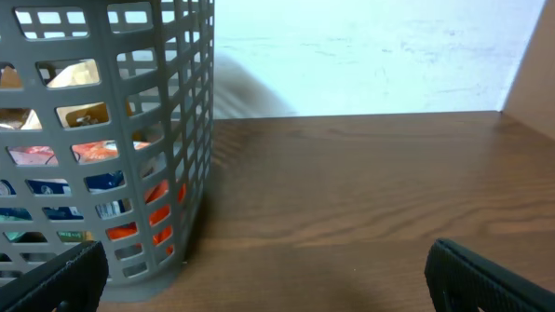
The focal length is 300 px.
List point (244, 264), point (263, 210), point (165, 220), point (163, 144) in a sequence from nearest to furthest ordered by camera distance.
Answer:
point (163, 144)
point (165, 220)
point (244, 264)
point (263, 210)

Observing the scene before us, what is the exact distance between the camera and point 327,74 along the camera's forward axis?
1.965ft

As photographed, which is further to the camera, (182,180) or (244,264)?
(244,264)

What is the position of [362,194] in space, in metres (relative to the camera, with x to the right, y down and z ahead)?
(0.114, 0.051, 0.410)

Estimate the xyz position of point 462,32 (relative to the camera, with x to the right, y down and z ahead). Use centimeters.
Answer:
(34.9, -23.4, 57.9)

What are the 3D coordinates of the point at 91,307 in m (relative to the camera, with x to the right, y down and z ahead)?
(-0.055, 0.045, 0.087)

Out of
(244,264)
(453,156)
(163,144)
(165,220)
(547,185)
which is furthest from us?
(453,156)

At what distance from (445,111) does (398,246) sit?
17.56 inches

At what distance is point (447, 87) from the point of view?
24.86 inches

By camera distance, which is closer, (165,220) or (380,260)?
(165,220)

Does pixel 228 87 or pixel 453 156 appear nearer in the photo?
pixel 453 156

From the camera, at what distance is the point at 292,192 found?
0.412 metres

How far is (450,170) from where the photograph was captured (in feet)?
1.515

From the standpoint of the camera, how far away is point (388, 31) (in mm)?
567

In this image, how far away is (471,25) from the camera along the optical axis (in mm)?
574

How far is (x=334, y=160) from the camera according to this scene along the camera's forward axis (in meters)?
0.484

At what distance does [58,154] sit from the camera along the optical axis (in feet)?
0.527

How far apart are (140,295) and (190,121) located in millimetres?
164

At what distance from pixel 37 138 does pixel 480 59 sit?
0.721m

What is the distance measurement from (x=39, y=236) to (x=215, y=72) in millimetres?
434

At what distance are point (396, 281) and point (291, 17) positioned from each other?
0.455 m

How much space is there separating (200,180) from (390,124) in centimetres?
41.8

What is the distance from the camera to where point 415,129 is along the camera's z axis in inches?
23.00
